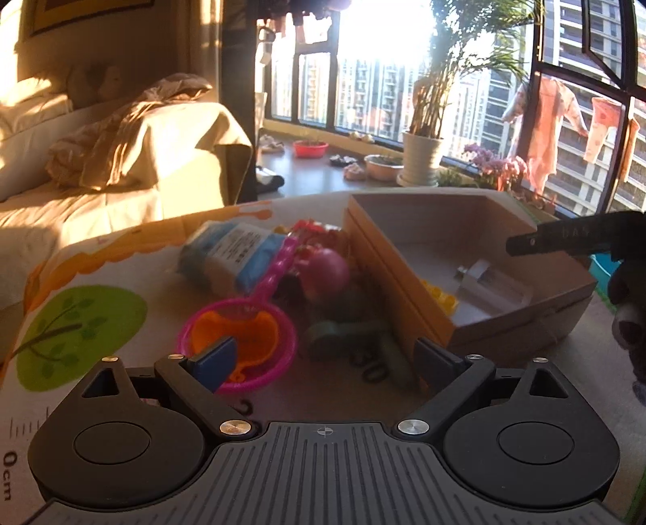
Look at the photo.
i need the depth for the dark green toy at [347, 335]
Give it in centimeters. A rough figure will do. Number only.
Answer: 20
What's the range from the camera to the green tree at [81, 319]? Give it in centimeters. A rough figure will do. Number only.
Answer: 21
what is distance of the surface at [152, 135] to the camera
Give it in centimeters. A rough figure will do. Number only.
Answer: 66
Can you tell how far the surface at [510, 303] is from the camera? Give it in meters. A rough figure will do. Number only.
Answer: 0.26
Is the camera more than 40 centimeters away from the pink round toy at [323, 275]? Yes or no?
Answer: no
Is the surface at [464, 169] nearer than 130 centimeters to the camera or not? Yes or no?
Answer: no
